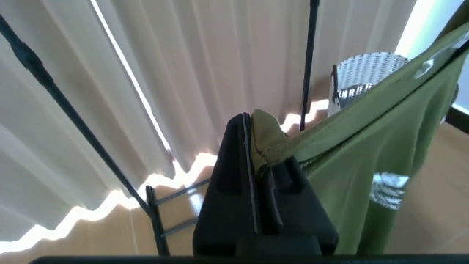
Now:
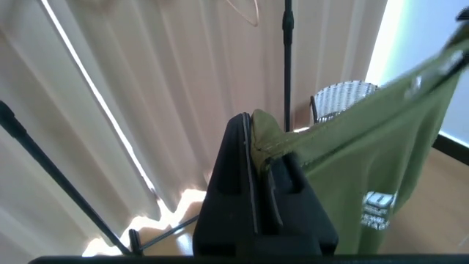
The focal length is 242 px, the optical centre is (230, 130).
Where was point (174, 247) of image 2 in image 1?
[186, 206]
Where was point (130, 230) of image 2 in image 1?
[147, 186]
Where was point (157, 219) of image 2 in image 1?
[172, 178]
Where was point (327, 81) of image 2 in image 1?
[353, 50]
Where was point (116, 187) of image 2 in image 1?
[135, 145]
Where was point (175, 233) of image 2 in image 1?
[188, 192]
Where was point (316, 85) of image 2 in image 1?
[340, 53]
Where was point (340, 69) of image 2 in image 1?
[368, 40]
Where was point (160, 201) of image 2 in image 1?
[175, 161]
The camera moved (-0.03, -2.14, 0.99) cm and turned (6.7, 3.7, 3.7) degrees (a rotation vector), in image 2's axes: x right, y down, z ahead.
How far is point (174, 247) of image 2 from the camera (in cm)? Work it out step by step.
Match in image 1: (186, 206)
Lens distortion: small
With the camera's turn undone = (186, 206) rotated by (-6.7, -3.7, -3.7) degrees = (173, 243)
Parallax in y = 243 − 247 = -4 px, too small to triangulate
Depth ≈ 103.1 cm
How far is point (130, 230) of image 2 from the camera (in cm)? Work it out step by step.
Match in image 1: (147, 186)
Lens distortion: small
With the camera's turn undone = (147, 186) rotated by (-6.7, -3.7, -3.7) degrees = (131, 225)
Parallax in y = 225 − 230 = -5 px, too small to triangulate
Depth ≈ 108.9 cm
